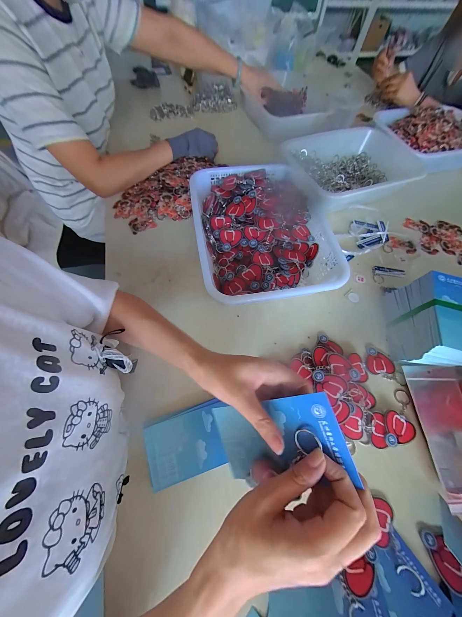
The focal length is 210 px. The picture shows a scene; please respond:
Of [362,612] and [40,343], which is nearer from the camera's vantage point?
[40,343]

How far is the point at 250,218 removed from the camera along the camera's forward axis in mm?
459

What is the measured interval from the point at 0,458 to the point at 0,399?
40mm

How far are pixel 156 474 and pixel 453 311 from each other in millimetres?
499

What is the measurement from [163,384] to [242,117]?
0.94 meters

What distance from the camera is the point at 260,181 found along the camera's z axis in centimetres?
47.8

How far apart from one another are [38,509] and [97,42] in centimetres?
103.9

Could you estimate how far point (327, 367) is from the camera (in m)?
0.35

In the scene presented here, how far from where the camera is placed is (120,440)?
259 millimetres

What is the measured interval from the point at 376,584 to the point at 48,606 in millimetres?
343

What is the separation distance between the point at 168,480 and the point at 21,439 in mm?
197

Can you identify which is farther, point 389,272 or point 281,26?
point 281,26

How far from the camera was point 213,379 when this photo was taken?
0.694 feet

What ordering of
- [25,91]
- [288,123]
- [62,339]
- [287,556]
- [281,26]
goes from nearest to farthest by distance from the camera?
1. [287,556]
2. [62,339]
3. [25,91]
4. [288,123]
5. [281,26]

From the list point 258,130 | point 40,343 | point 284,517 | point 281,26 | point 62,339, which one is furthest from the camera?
point 281,26

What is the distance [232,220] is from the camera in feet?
1.53

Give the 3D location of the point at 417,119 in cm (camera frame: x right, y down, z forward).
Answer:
(56.7, -57.6, 62.9)

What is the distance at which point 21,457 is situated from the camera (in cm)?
15.4

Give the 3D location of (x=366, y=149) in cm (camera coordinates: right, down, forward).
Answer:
(40.6, -47.8, 61.9)

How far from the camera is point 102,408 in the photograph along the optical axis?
0.23 metres

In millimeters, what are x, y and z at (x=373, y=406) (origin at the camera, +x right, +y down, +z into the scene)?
(236, 163, 343)

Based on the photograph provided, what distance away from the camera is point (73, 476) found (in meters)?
0.19
